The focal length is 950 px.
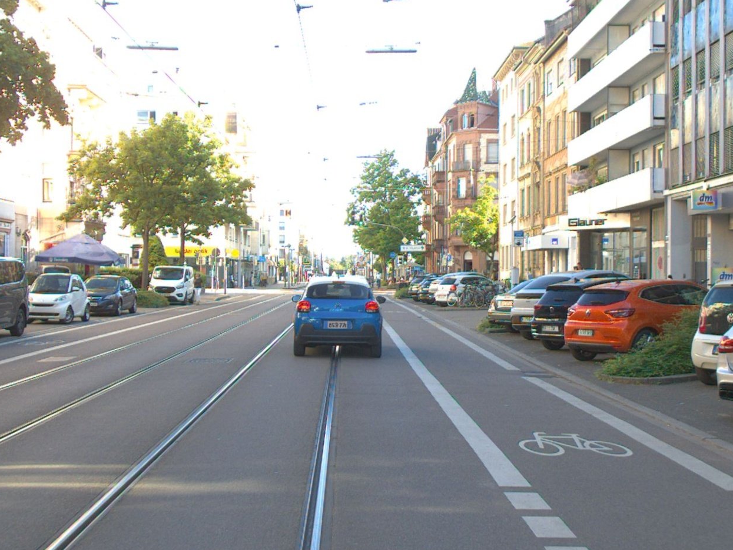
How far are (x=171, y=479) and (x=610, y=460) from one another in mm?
3710

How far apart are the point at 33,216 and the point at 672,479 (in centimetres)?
5018

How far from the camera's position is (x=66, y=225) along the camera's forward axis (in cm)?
5368

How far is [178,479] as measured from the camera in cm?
720

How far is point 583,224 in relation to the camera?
150ft

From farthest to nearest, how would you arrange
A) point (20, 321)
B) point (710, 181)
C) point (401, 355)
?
point (710, 181) → point (20, 321) → point (401, 355)

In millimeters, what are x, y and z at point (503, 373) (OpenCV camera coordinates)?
(2303, 1566, 15933)

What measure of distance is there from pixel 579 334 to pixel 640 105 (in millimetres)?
23931

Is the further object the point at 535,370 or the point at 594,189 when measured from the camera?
the point at 594,189

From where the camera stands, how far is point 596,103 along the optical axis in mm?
48400

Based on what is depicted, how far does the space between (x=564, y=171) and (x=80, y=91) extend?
2793 cm

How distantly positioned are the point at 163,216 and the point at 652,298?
40.6 m

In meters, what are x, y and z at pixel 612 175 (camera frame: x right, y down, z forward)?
(11.37, -4.37, 43.86)

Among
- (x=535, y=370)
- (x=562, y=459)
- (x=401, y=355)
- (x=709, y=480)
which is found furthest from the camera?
(x=401, y=355)

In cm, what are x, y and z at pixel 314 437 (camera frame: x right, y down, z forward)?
(-50, 148, 907)

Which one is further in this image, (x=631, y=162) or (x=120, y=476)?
(x=631, y=162)

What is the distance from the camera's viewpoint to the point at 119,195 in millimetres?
43733

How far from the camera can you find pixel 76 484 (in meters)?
6.94

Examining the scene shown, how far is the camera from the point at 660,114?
123 ft

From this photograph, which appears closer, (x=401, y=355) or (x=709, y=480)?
(x=709, y=480)

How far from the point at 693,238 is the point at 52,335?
2402 cm

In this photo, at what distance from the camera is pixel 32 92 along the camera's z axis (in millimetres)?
17928

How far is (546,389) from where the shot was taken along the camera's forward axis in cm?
1341
